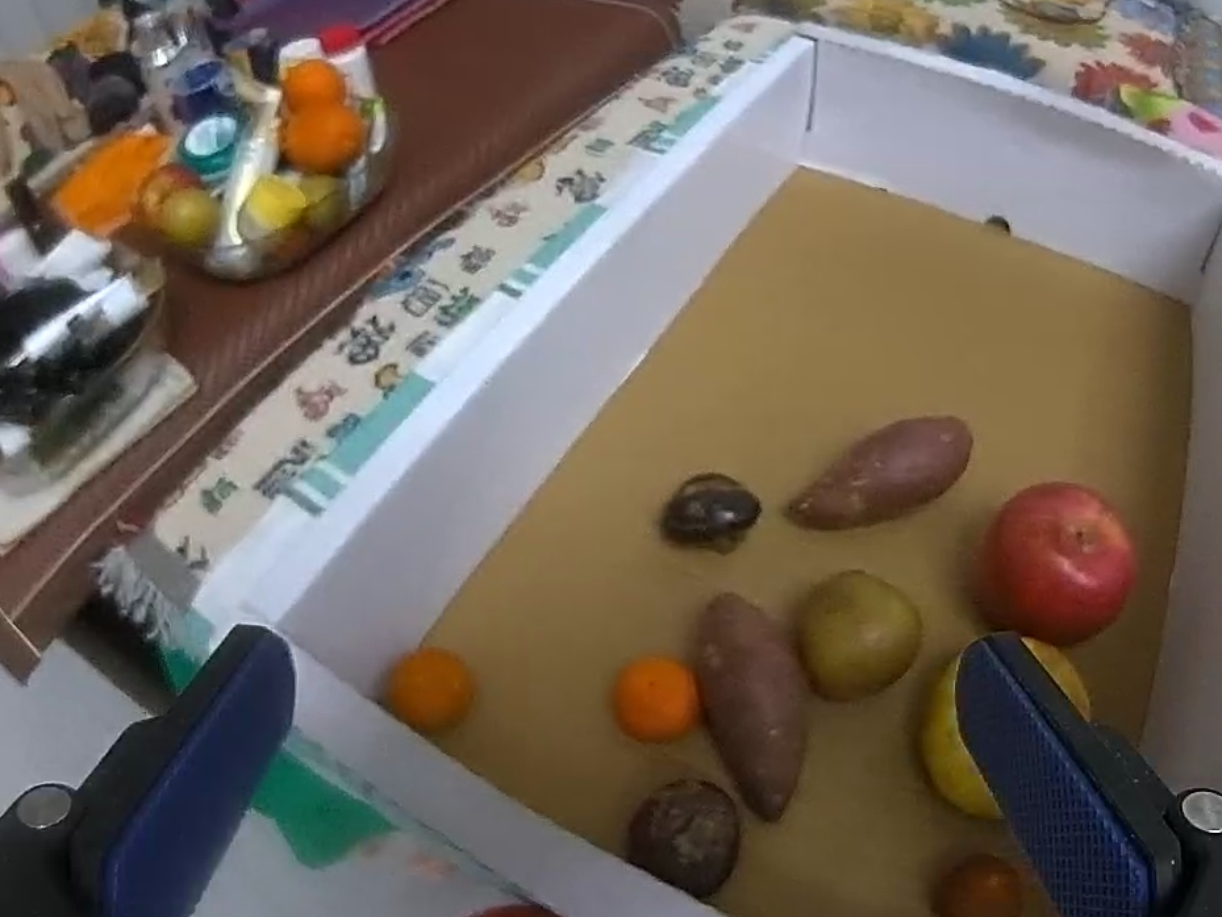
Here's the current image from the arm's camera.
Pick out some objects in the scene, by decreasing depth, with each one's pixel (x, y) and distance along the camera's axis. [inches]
- small orange fruit: [308, 84]; 25.6 in
- small orange fruit: [324, 138]; 24.1 in
- yellow fruit: [274, 203]; 22.4 in
- yellow fruit: [188, 217]; 22.2 in
- purple sweet potato: [904, 466]; 13.2 in
- small orange fruit: [429, 690]; 11.5 in
- small orange fruit: [654, 699]; 11.2 in
- purple sweet potato: [753, 686]; 10.8 in
- red apple: [1056, 565]; 10.7 in
- brown round fruit: [685, 834]; 9.8 in
- yellow fruit: [951, 771]; 9.8 in

